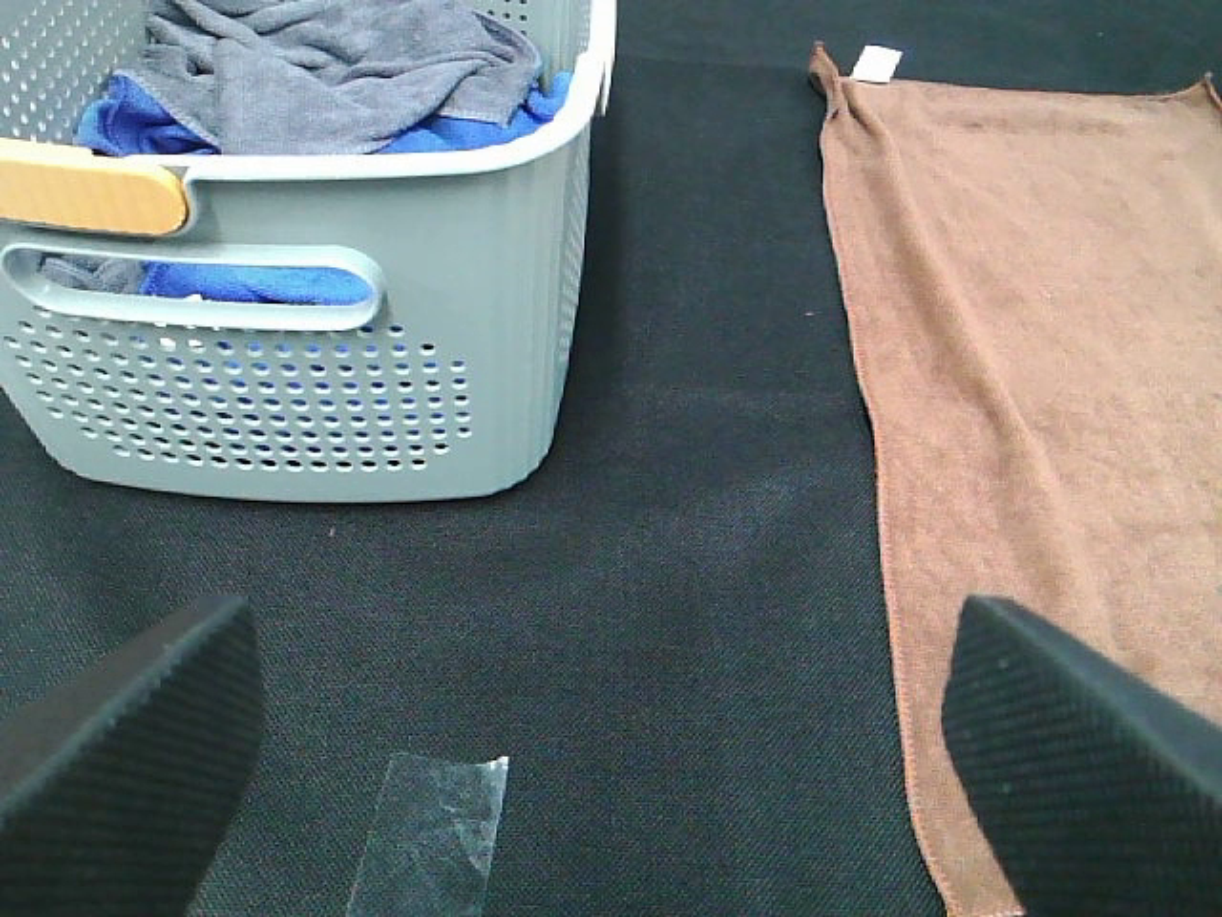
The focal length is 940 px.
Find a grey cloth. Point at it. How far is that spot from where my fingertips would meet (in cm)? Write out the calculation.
Where the fingertips would meet: pixel (606, 664), depth ≈ 12.1 cm
Grey cloth: pixel (260, 75), depth ≈ 52.0 cm
Ahead = object depth - fingertip depth = 52.0 - 12.1 = 39.9 cm
Right of the fingertips ≈ -18.9 cm
Down from the fingertips ≈ -21.8 cm
Distance = √(ahead² + right² + down²) = √(39.9² + (-18.9)² + (-21.8)²) = 49.2 cm
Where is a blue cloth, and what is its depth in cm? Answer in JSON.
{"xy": [125, 123], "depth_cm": 49.3}
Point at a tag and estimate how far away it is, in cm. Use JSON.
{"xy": [875, 65], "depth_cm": 70.8}
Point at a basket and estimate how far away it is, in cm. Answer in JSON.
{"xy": [413, 392], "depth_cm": 36.4}
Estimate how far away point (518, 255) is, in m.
0.323
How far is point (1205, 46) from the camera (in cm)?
75.5
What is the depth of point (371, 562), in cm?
41.1
